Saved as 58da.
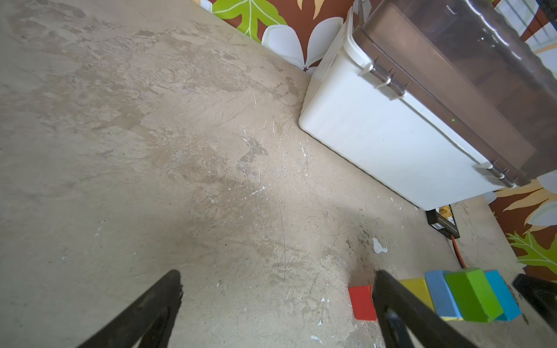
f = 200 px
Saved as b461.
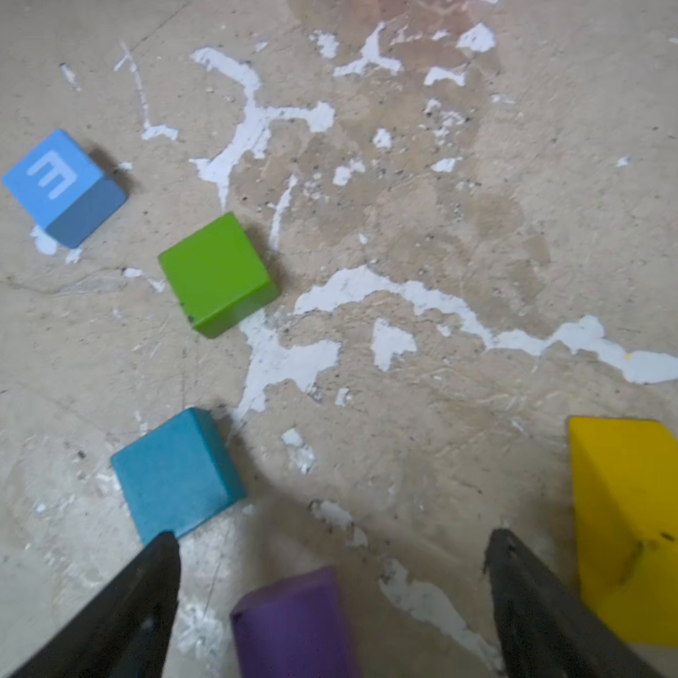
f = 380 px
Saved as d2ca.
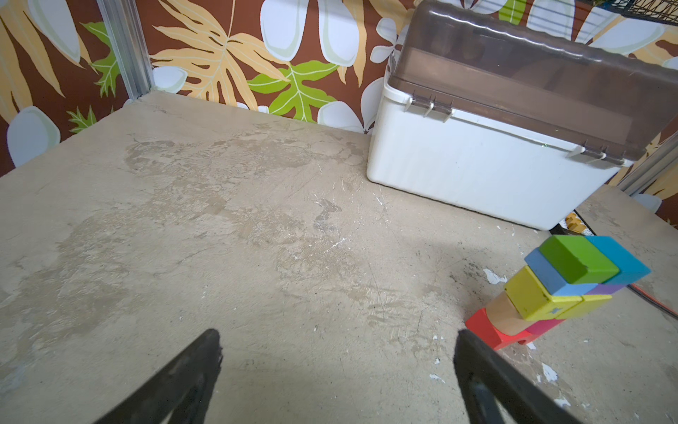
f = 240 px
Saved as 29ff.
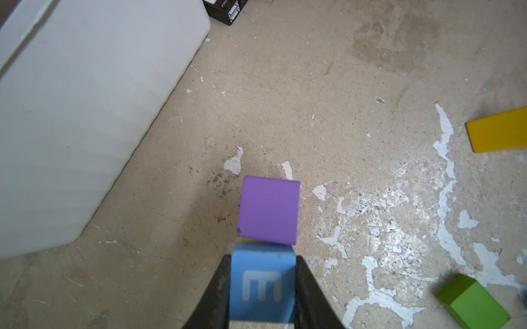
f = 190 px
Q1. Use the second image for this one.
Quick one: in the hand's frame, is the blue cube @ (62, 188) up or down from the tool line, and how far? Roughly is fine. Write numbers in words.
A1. Three inches up.

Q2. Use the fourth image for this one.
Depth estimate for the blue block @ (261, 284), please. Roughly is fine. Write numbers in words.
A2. Three inches.

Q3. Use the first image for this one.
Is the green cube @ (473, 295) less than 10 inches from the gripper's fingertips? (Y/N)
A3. Y.

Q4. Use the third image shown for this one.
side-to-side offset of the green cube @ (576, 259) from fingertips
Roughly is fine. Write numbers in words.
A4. Six inches right.

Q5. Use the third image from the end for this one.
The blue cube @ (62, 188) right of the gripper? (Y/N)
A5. N.

